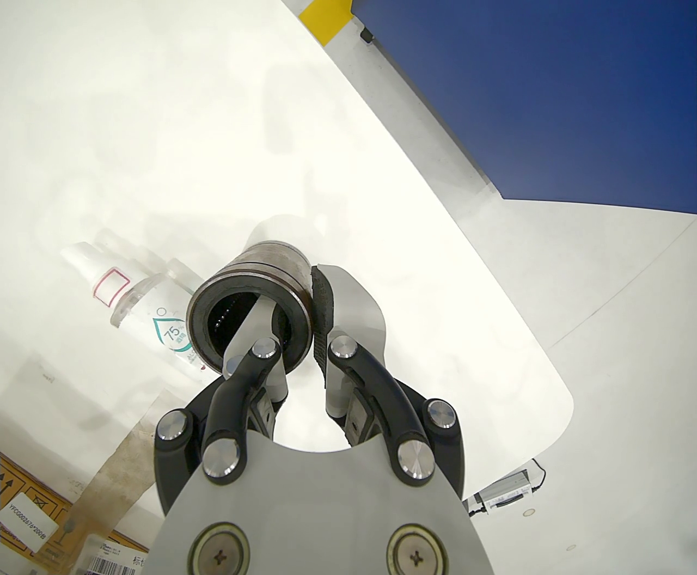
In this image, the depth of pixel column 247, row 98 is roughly 0.141 m.
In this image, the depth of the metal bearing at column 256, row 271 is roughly 0.105 m.
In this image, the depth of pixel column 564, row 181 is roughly 0.509 m.
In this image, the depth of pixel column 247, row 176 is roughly 0.154 m.
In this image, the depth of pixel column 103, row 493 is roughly 0.229 m.
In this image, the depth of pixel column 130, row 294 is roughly 0.133 m.
